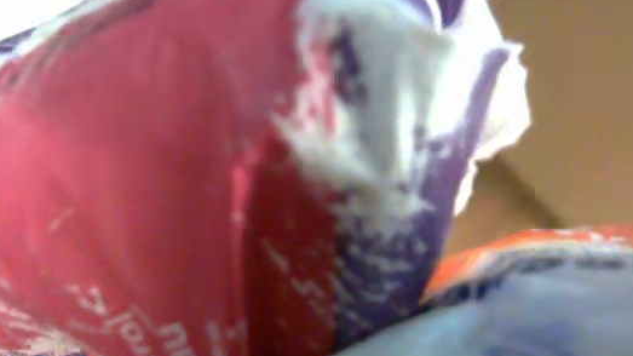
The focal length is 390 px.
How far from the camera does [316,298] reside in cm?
7.1

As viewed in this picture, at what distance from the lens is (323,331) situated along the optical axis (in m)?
0.072

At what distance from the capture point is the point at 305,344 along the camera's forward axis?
0.069m

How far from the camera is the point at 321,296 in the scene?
71 millimetres

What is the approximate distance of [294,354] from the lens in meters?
0.068
